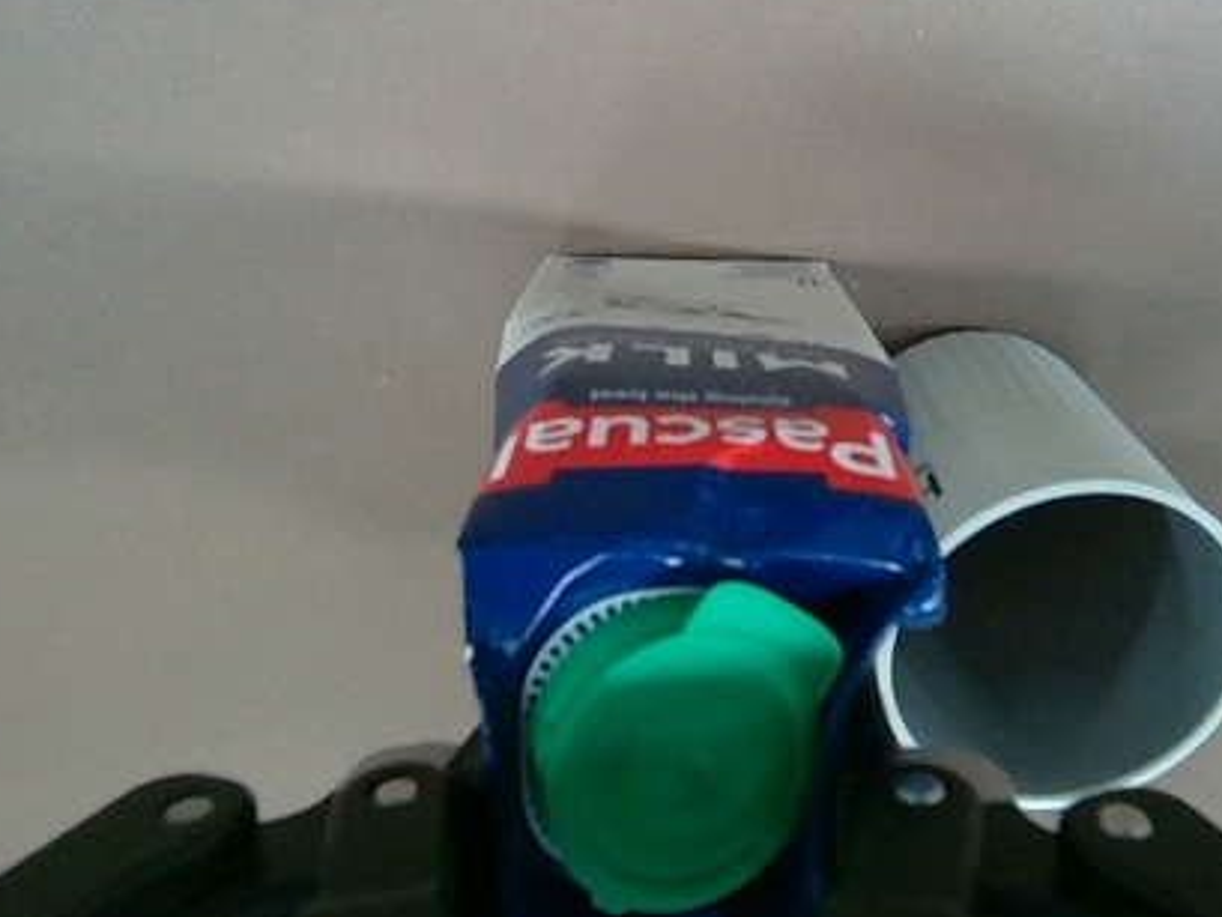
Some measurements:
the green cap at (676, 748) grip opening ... 0.030 meters
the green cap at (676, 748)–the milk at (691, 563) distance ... 0.018 meters
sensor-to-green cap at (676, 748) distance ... 0.114 meters
